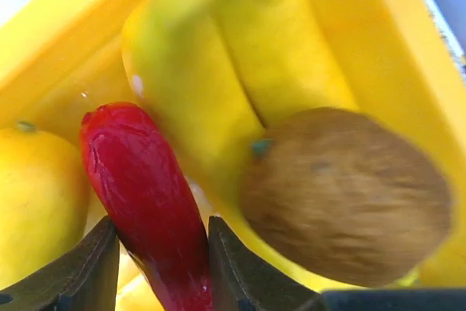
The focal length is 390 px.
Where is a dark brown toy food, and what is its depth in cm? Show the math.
Pixel: (341, 196)
Endpoints: (266, 149), (432, 252)
Span in the image = sqrt((432 - 266)^2 + (252 - 149)^2) = 195 px
Real span: about 5.6 cm
Depth = focal length * real span / span in the image = 390 * 5.6 / 195 = 11.2 cm
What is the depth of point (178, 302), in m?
0.134
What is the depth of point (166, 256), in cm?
12.9
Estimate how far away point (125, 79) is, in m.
0.157
